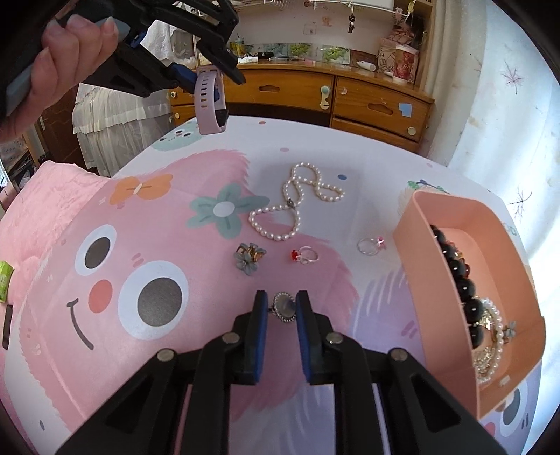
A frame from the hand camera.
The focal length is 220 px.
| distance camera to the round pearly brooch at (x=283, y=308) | 5.0 inches |
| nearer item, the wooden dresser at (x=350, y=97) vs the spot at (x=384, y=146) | the spot at (x=384, y=146) |
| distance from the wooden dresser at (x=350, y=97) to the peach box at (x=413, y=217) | 25.8 inches |
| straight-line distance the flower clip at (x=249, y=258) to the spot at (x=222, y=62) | 6.3 inches |
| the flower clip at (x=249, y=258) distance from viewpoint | 6.0 inches |
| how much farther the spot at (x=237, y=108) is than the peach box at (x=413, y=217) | 24.9 inches |
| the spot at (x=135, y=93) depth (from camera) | 4.7 inches |
